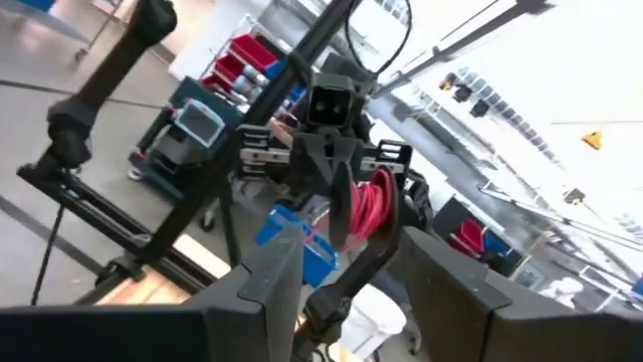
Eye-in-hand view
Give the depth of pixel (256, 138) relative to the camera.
0.33 m

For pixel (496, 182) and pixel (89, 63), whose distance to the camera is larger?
pixel (496, 182)

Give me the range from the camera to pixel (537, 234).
4.72 m

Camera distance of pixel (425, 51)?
3.01 m

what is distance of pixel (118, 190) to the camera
2.16 m

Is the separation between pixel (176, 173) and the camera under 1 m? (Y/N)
N

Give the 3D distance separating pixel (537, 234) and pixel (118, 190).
5.23 m

